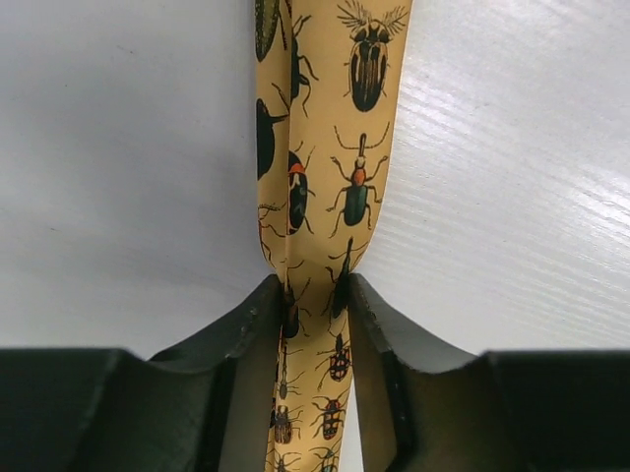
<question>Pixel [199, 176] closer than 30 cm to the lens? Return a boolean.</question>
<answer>true</answer>
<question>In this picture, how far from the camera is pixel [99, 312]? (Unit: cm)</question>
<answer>15.5 cm</answer>
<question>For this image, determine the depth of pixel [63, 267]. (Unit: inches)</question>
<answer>5.7 in</answer>
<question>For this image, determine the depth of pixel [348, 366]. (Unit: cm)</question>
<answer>15.0 cm</answer>
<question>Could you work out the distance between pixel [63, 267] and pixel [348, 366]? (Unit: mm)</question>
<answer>116 mm</answer>
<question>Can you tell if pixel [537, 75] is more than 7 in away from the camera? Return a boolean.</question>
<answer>false</answer>
